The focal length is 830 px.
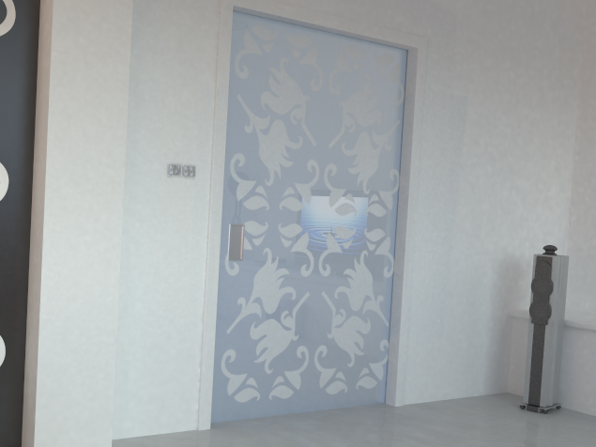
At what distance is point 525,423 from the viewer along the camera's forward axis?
5.42 m

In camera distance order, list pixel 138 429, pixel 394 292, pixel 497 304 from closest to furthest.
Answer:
1. pixel 138 429
2. pixel 394 292
3. pixel 497 304

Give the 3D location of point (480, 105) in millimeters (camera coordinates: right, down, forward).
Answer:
(1333, -862, 6066)

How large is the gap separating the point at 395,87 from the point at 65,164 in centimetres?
247

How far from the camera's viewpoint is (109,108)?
4296mm

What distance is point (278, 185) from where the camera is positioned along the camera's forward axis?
5.23 m

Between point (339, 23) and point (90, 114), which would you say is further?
point (339, 23)

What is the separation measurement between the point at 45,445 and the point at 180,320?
1.01m

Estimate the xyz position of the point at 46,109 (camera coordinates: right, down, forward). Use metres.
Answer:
(-1.22, -0.55, 4.15)

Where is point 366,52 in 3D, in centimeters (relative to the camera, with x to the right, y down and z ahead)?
(46, -114, 557)

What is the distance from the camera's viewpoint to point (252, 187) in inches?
202

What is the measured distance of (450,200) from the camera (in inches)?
234

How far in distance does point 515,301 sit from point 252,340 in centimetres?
233

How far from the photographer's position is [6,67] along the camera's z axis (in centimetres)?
420

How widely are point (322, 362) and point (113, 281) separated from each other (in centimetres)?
171

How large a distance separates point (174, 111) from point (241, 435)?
1885mm

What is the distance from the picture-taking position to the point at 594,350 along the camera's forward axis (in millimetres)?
5752

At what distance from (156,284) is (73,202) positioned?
0.73 metres

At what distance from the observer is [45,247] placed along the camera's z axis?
4143mm

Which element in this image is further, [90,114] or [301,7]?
[301,7]

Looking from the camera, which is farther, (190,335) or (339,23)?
(339,23)

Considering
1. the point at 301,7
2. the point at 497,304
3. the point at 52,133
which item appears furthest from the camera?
the point at 497,304

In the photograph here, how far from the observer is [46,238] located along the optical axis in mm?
4142
